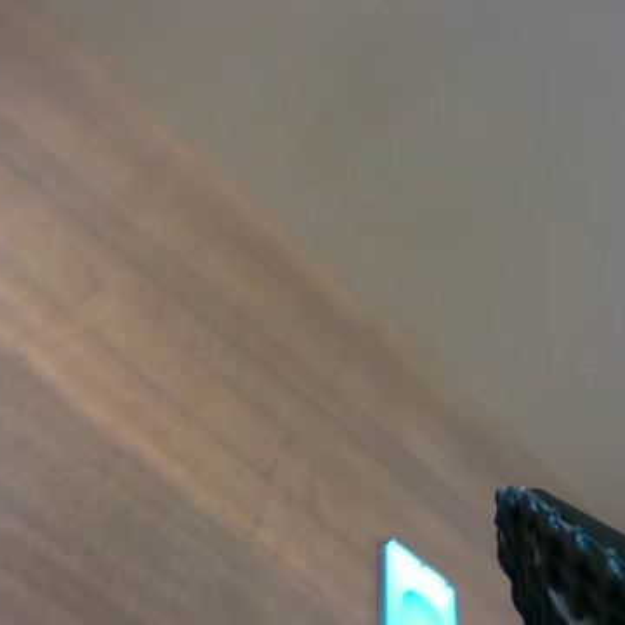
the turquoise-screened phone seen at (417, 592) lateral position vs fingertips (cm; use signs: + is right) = +11.0
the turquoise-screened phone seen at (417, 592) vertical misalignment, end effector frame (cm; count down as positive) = +25.7
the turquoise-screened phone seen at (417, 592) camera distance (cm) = 37.1
